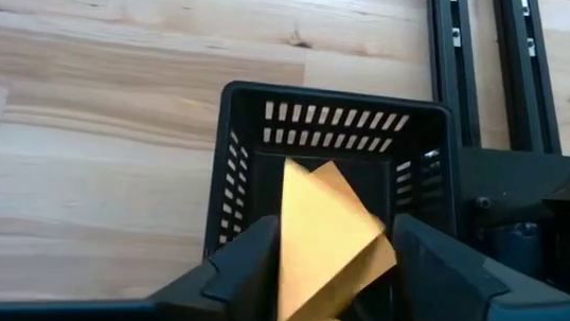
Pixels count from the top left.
How far from the camera would you say the point at x=249, y=254 is? Reply in plain English.
From the lens, the point at x=249, y=254 is about 3.1 in away.
How far from the camera would you say the point at x=152, y=168 is? Reply in plain English.
From the lens, the point at x=152, y=168 is about 8.2 in away.
How far from the camera would you say the point at x=213, y=116 is? Reply in plain English.
From the lens, the point at x=213, y=116 is about 8.6 in away.
How far from the camera would you say the point at x=444, y=213 is? Reply in plain English.
From the lens, the point at x=444, y=213 is about 6.4 in away.
How far from the camera would you say the point at x=237, y=158 is? Reply in plain English.
From the lens, the point at x=237, y=158 is about 6.8 in away.
How far from the camera would you say the point at x=172, y=89 is? Reply in plain English.
From the lens, the point at x=172, y=89 is about 8.7 in away.
